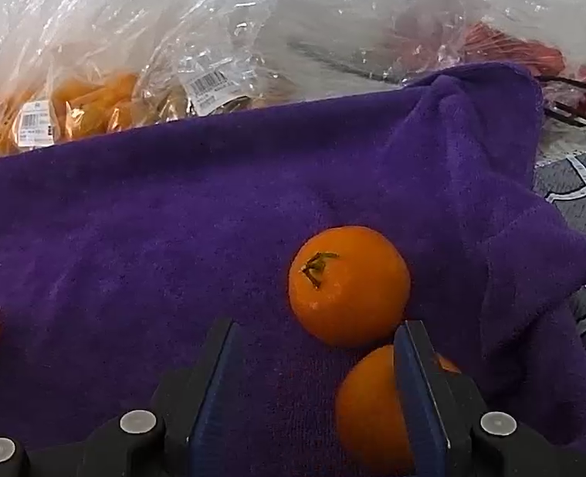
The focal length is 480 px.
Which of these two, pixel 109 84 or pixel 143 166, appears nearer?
pixel 143 166

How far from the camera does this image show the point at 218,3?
0.271 metres

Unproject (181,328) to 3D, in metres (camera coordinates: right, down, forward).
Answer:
(-0.046, 0.037, 0.189)

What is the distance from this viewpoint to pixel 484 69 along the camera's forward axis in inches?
9.43

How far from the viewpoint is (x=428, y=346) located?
0.331 feet

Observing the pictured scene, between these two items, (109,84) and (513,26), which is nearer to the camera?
(513,26)

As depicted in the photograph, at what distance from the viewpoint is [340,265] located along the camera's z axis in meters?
0.152

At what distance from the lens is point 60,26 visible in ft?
1.027

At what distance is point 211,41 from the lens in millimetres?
276

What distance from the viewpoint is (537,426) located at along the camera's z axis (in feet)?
0.378

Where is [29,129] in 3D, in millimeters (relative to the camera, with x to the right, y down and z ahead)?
(-214, -85, 336)

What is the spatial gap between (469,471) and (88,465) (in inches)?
2.46

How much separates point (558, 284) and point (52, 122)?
337mm

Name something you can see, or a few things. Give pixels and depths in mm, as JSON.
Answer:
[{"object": "stemmed orange", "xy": [349, 284], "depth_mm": 150}]

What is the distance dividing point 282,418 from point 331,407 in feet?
0.055

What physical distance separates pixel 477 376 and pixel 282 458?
0.069 m

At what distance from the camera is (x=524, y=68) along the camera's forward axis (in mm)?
226
